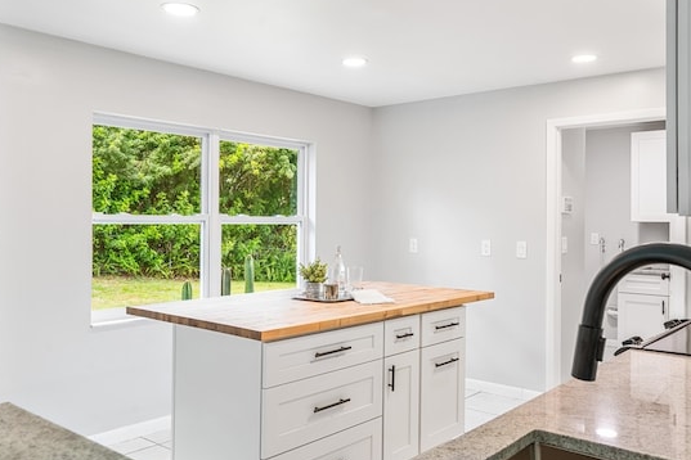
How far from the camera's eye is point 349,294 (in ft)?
10.2

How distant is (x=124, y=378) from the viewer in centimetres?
364

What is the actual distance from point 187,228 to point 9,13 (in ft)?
5.32

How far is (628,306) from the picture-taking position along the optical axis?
203 inches

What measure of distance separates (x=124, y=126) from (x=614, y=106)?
3.13 m

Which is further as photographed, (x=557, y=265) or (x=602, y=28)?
(x=557, y=265)

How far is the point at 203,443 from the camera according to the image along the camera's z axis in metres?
2.55

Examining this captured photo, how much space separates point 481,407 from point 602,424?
2983mm

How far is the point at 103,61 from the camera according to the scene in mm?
3490

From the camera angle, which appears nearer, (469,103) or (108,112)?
(108,112)

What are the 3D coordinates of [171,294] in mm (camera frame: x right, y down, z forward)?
(-1122, 419, 4006)

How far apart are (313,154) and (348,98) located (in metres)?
0.54

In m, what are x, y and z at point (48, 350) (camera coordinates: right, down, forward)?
(-1.56, 0.63, 3.30)

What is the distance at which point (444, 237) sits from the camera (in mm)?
4824

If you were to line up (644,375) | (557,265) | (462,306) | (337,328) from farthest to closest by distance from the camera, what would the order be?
(557,265) > (462,306) > (337,328) > (644,375)

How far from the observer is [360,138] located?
5216 mm

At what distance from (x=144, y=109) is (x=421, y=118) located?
7.28 feet

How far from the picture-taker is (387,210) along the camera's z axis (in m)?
5.19

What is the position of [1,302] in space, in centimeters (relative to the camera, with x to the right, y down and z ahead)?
(-171, 36, 313)

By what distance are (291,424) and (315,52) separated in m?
2.10

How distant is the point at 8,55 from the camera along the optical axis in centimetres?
311

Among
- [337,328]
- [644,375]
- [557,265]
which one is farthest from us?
[557,265]

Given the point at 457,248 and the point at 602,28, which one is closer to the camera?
the point at 602,28
